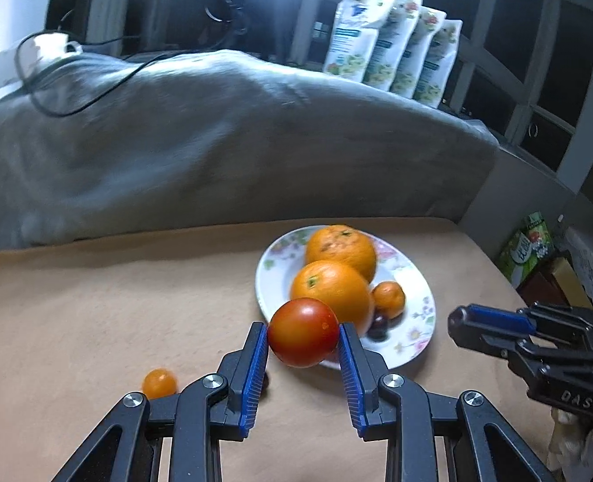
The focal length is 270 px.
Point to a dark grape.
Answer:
(378, 321)

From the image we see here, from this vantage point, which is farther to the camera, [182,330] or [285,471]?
[182,330]

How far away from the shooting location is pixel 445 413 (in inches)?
2.34

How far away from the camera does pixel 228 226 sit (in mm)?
293

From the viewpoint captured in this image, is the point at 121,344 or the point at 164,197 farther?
the point at 164,197

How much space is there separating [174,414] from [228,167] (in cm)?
22.3

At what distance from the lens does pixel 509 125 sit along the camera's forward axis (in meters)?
1.305

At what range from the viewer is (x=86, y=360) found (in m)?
0.160

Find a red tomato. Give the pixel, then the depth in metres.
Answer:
[303,332], 0.107 metres

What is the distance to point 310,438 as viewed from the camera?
158 mm

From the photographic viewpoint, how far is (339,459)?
5.73 inches

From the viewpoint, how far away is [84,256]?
9.17 inches

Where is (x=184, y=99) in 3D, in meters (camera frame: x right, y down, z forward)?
(-0.100, -0.127, 0.204)

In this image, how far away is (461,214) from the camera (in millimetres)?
448

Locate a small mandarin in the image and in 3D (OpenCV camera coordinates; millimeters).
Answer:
(389, 299), at (88, 54, 240)

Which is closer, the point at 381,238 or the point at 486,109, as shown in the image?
the point at 381,238

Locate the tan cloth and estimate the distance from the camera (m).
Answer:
(88,311), 0.193 m

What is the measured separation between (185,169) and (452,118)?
357mm

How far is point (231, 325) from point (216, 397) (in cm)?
15.9

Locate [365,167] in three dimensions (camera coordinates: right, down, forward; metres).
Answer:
(0.083, -0.090, 0.315)

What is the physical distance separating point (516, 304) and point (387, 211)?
262mm

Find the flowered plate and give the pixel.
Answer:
[424,325]

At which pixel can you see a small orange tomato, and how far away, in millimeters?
[159, 383], 154 millimeters
